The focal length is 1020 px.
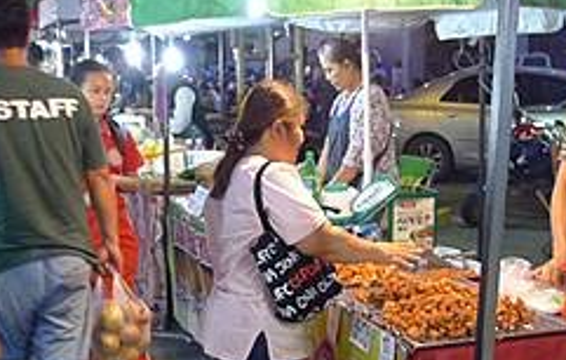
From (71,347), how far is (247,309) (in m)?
0.98

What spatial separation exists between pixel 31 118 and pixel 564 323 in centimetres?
227

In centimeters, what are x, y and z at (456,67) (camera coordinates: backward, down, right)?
(-2014, -218, 339)

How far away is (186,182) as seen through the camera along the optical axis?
24.9 feet

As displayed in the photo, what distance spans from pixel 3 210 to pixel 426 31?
20725 mm

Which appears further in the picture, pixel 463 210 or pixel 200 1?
pixel 463 210

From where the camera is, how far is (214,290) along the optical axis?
12.7ft

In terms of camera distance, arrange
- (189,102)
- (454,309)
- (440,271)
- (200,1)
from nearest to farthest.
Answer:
(454,309) < (440,271) < (200,1) < (189,102)

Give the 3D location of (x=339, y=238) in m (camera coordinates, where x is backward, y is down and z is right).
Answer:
(-3.60, 0.21, 0.20)

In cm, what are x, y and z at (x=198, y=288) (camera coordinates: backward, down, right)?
(-645, 69, -54)

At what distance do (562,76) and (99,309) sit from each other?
1202 centimetres

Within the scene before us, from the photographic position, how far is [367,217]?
5.13 m

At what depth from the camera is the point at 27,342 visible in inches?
172

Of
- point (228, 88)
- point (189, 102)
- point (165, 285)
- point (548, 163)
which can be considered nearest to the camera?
point (165, 285)

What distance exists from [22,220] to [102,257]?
522 millimetres

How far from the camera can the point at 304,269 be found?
369 centimetres

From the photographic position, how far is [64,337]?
427 centimetres

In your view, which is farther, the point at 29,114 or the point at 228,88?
the point at 228,88

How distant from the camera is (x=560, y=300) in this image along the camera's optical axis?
395 centimetres

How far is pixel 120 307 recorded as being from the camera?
182 inches

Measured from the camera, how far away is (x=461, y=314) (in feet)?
12.0

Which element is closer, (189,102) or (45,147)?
(45,147)

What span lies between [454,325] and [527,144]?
35.2ft
